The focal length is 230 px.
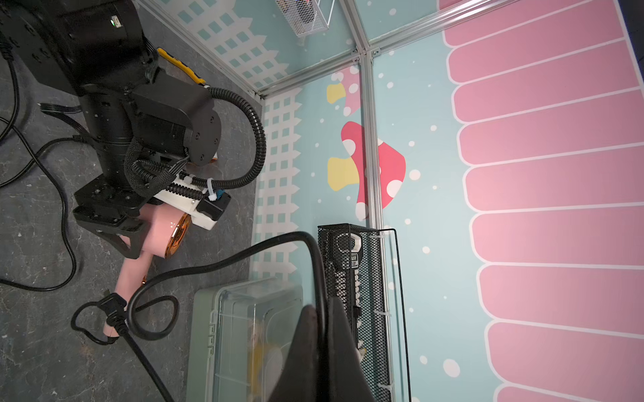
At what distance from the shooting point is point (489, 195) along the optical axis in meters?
0.519

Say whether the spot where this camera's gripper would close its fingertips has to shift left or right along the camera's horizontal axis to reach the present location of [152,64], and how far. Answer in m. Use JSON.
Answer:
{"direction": "left", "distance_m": 0.157}

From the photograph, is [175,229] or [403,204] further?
[403,204]

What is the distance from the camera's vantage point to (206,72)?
661 mm

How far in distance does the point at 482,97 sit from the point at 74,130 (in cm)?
87.0

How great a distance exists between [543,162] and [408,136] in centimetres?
28.8

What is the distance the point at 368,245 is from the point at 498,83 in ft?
1.617

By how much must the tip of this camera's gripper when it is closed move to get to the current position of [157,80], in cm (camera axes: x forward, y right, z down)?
(11.7, -15.0, -15.1)

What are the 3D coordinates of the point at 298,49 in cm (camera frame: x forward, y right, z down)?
(73.5, -6.0, -44.3)

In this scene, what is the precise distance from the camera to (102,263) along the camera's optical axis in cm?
41.9

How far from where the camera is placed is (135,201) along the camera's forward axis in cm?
26.1

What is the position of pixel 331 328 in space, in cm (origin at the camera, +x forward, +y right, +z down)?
(8.0, 0.5, 4.4)

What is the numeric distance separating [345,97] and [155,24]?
20.97 inches

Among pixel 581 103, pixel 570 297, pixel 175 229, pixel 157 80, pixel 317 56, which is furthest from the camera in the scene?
pixel 317 56

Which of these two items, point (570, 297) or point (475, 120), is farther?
point (475, 120)

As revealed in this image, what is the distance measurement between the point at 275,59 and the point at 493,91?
64.9cm

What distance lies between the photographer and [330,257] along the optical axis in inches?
18.84

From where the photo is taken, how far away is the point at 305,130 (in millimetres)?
801

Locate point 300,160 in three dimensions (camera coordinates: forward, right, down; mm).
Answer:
(783, -58, -110)

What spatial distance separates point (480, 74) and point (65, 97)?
2.920ft

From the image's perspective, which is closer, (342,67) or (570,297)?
(570,297)

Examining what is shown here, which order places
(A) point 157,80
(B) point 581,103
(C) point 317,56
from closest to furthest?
1. (A) point 157,80
2. (B) point 581,103
3. (C) point 317,56

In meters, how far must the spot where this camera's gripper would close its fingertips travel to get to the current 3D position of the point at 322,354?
0.022

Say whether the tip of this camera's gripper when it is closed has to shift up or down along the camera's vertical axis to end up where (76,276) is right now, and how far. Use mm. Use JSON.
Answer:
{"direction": "down", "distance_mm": 81}

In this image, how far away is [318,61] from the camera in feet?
2.563

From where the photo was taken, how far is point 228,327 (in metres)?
0.482

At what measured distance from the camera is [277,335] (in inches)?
20.24
